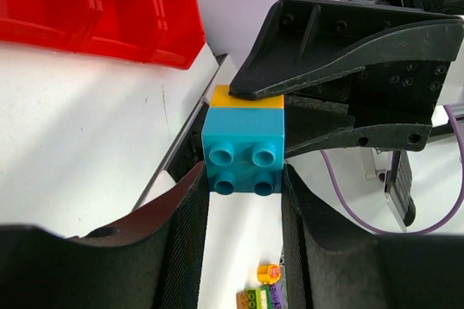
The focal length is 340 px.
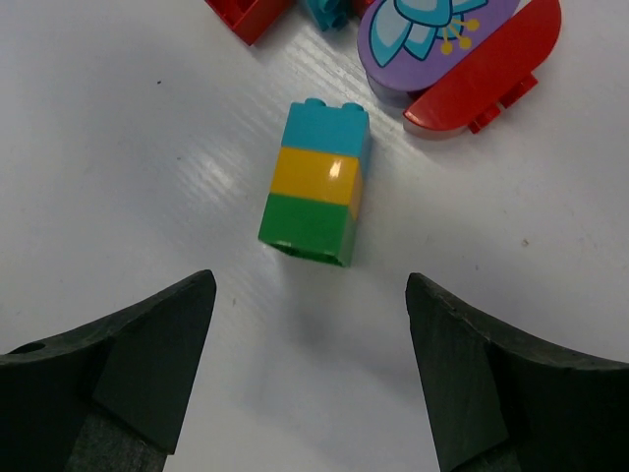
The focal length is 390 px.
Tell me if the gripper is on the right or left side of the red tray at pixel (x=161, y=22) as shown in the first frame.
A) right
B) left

A

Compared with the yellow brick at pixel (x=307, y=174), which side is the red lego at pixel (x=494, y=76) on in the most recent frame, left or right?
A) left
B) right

B

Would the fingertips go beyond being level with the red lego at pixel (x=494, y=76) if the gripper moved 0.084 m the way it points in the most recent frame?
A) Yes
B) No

A

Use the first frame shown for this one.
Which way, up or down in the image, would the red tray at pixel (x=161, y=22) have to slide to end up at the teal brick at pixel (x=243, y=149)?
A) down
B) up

A

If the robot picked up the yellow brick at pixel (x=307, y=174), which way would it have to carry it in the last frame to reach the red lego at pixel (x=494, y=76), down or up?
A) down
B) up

B

